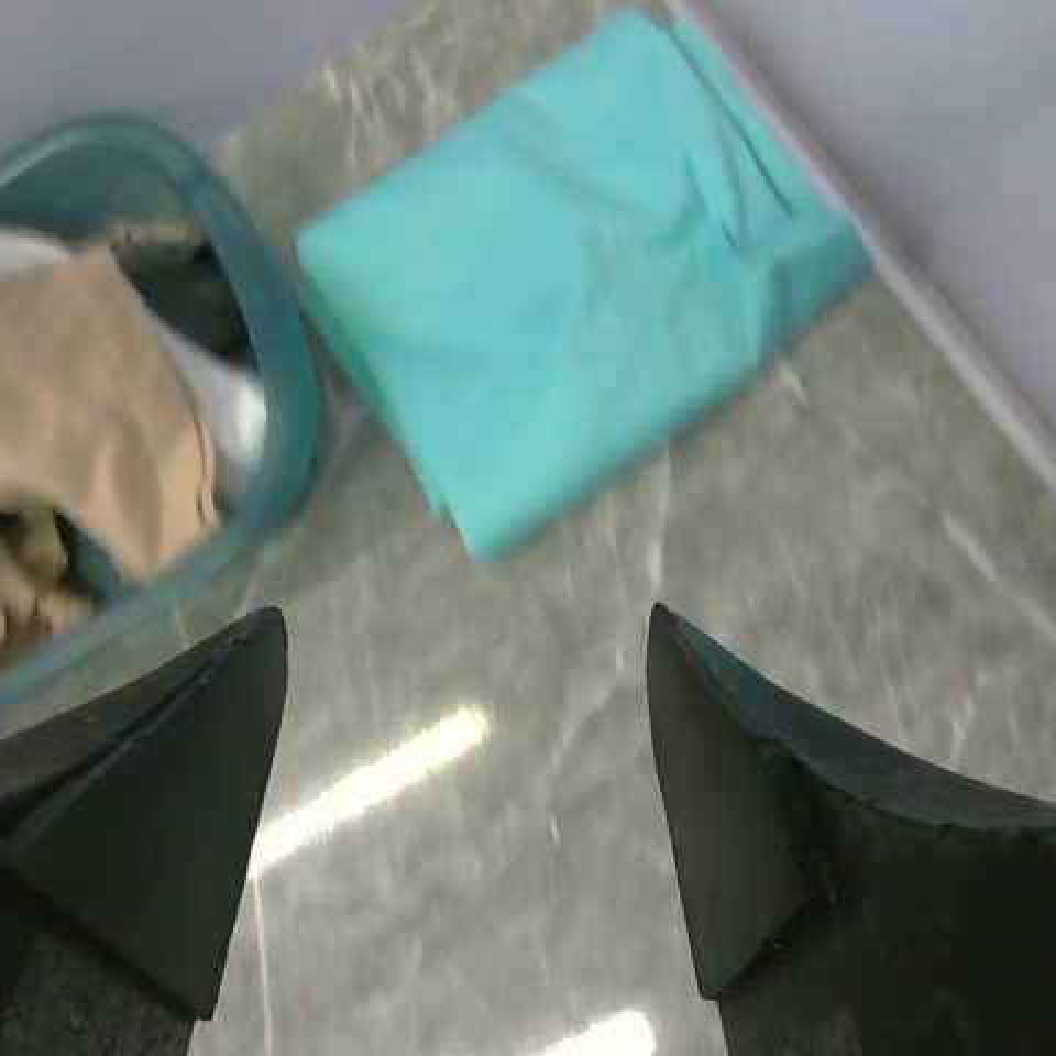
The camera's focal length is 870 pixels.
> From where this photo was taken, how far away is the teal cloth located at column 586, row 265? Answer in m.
It's about 0.40 m away.
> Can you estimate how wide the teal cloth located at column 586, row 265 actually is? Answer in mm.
Best guess: 228 mm.
